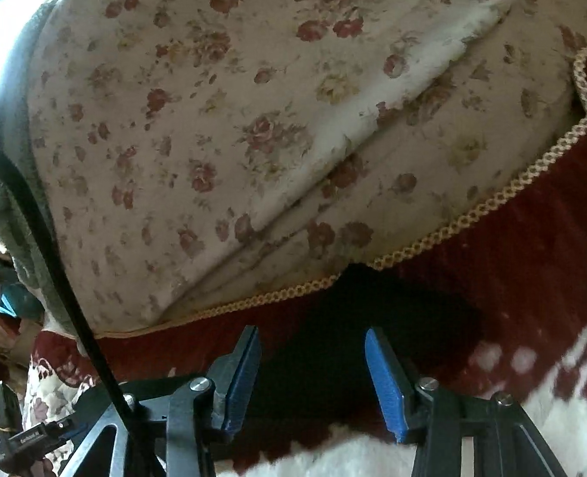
In this image, the depth of pixel (337, 458) is roughly 4.6 inches.
In this image, the depth of pixel (212, 430) is roughly 2.3 inches.
In this image, the depth of pixel (256, 420) is roughly 6.2 inches.
